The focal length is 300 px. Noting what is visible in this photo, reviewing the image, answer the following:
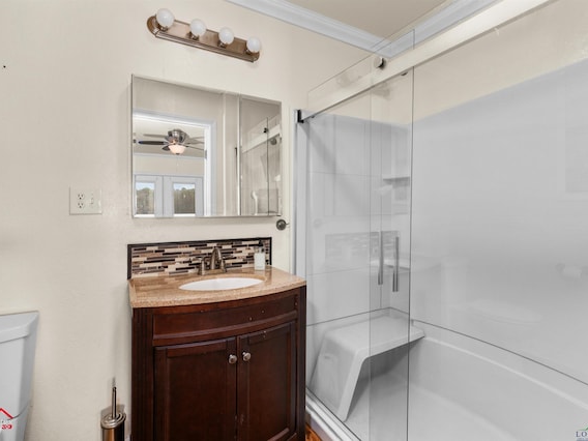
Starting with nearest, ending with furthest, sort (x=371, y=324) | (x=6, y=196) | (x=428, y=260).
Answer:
1. (x=6, y=196)
2. (x=371, y=324)
3. (x=428, y=260)

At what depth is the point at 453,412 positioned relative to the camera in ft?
5.31

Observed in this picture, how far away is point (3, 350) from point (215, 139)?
1.22m

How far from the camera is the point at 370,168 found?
1.57m

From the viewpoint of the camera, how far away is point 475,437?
4.89ft

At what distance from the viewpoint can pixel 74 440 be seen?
133cm

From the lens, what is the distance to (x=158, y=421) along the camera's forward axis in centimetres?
110

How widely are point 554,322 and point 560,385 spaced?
264 mm

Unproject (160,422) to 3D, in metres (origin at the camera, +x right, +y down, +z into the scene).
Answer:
(-0.49, 0.74, 1.10)

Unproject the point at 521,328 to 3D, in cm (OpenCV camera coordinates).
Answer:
(110, 52, 147)

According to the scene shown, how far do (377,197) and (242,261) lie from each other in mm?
816

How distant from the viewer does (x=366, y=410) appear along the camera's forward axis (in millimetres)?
1531

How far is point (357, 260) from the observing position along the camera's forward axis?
1.66 metres

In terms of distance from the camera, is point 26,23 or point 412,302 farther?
point 412,302

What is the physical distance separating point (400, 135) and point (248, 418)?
141 cm

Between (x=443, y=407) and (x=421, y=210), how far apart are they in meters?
1.10

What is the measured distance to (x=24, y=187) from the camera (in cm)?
125

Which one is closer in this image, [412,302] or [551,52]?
[551,52]

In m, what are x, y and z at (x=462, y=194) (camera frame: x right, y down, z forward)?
(0.96, -0.15, 1.73)

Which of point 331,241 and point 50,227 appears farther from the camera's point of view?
point 331,241

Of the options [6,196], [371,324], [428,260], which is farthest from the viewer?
[428,260]

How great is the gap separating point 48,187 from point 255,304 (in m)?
1.02

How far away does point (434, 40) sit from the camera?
1.17 m
